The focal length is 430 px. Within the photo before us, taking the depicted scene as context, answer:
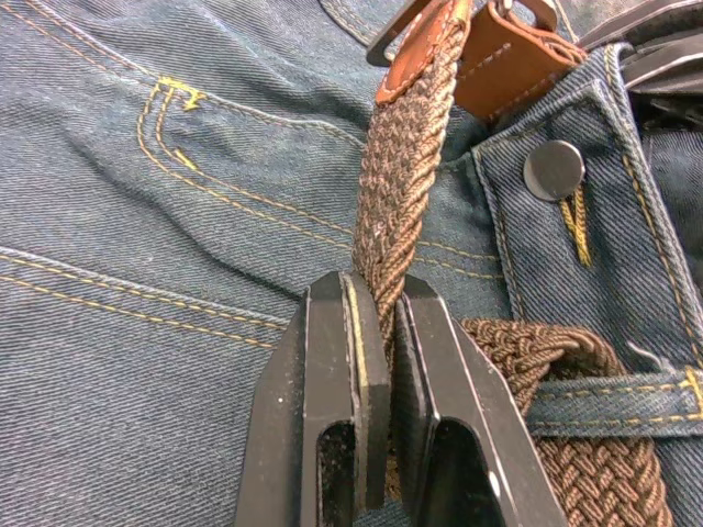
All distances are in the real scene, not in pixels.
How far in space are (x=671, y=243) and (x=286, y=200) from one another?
0.094 meters

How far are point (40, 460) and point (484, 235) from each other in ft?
0.396

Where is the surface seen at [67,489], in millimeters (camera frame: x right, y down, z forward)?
(-54, 43, 80)

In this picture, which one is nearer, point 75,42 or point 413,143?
point 413,143

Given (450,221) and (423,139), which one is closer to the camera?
(423,139)

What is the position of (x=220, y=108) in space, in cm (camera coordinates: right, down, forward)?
(-4.1, -4.8, 13.3)

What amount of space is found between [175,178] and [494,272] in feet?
0.311

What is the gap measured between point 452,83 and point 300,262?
0.186 feet

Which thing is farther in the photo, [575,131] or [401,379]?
[575,131]

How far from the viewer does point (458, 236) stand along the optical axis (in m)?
0.130

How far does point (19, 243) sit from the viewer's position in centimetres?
10.0

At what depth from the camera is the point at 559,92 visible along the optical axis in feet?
0.370

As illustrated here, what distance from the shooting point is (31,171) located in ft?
0.365

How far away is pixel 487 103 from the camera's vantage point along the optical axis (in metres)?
0.124

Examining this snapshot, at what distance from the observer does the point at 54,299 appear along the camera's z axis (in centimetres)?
9.7

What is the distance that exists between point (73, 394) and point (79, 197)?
0.051m

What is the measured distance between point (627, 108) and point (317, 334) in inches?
3.69

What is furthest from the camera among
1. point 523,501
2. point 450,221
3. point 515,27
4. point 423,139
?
point 450,221

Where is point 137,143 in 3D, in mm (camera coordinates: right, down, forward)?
(-60, -34, 121)

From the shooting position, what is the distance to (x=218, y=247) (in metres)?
0.108

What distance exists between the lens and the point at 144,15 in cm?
14.3

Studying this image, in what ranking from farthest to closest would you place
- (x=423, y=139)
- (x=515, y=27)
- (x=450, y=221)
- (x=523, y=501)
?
(x=450, y=221) > (x=515, y=27) > (x=423, y=139) > (x=523, y=501)

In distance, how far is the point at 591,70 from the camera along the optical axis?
0.108 metres
